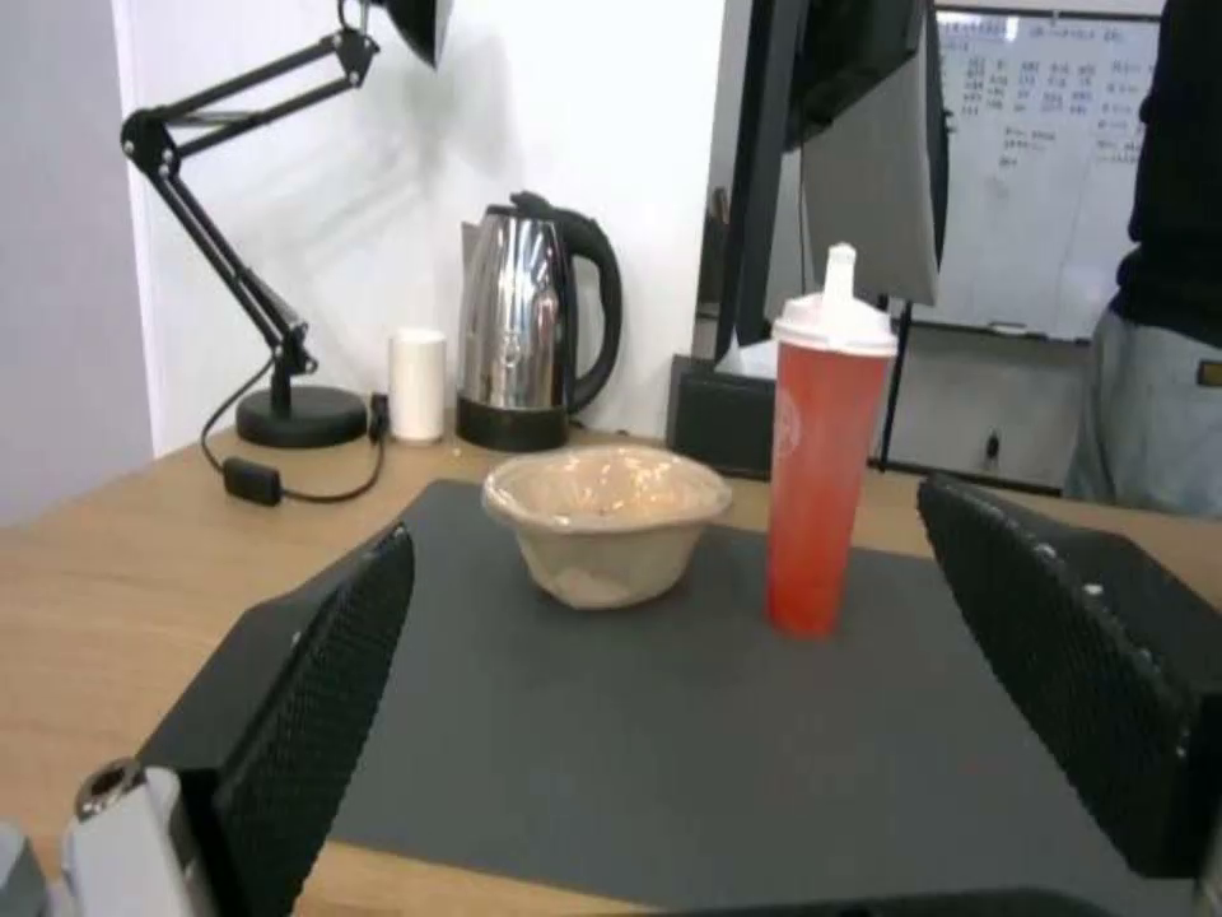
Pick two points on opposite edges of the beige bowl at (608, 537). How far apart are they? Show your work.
Actual span ≈ 13.6 cm
Edges: (604, 448), (612, 608)
Apparent span = √((612 - 604)² + (608 - 448)²) = 160 px
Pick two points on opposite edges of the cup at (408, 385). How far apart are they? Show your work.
Actual span ≈ 6.2 cm
Edges: (390, 385), (444, 385)
Apparent span = 444 - 390 = 54 px
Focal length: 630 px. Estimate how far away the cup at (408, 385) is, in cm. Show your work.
Distance = focal length × actual span / apparent span = 630 × 6.2 / 54 = 72.3 cm
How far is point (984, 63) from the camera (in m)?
2.577
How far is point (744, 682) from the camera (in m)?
0.424
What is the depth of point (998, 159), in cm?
263.7
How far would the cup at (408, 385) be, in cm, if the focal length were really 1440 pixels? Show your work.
Distance = focal length × actual span / apparent span = 1440 × 6.2 / 54 = 165.3 cm
